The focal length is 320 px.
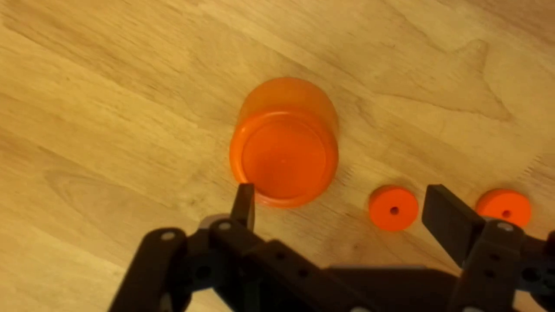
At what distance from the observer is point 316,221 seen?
0.263 meters

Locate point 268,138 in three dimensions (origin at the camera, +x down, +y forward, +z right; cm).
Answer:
(-1.0, 15.6, -0.5)

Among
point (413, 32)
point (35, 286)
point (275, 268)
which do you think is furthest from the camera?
point (35, 286)

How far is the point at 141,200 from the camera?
0.267 meters

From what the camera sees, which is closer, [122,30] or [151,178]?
[122,30]

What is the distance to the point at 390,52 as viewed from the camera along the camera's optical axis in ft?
0.729

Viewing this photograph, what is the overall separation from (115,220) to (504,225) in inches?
10.79

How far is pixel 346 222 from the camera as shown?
0.860 feet

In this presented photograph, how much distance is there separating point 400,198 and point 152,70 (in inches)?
8.23

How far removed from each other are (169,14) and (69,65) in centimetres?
8.6

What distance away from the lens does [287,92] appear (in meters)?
0.183

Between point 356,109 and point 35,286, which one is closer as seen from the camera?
point 356,109

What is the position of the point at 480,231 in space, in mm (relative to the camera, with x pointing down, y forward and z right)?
(28, 120, 76)

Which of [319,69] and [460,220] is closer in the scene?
[460,220]

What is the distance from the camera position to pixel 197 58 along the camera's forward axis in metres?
0.230

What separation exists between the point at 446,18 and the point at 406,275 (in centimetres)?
19.2

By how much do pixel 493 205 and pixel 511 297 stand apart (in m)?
0.198

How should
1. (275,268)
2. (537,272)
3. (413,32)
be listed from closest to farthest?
1. (275,268)
2. (537,272)
3. (413,32)

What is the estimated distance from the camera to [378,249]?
0.268m

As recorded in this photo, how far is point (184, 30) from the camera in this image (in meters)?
0.225

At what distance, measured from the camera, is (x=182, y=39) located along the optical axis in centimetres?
22.7

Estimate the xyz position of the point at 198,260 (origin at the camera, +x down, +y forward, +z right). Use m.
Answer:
(0.036, 0.111, -0.028)

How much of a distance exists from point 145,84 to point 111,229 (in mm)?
131
